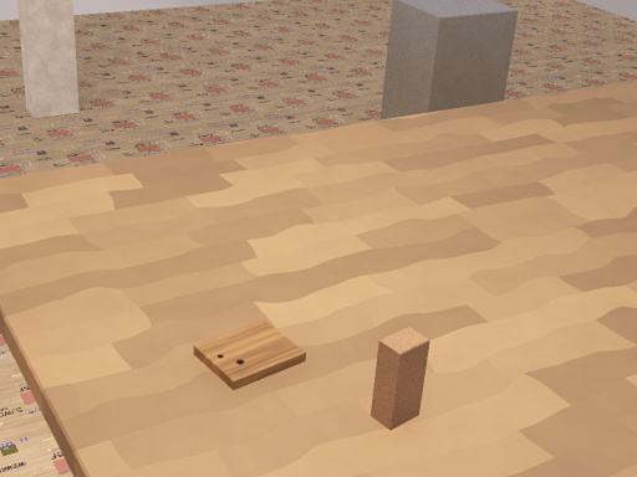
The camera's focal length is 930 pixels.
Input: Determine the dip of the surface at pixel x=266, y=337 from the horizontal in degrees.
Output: 0
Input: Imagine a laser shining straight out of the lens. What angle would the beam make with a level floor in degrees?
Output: 28
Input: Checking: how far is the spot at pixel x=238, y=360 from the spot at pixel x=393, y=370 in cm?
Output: 14
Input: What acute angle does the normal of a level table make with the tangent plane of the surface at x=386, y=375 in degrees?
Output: 0
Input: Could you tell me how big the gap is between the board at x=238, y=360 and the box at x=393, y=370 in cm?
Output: 9
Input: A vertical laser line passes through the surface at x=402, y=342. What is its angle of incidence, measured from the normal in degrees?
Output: 0
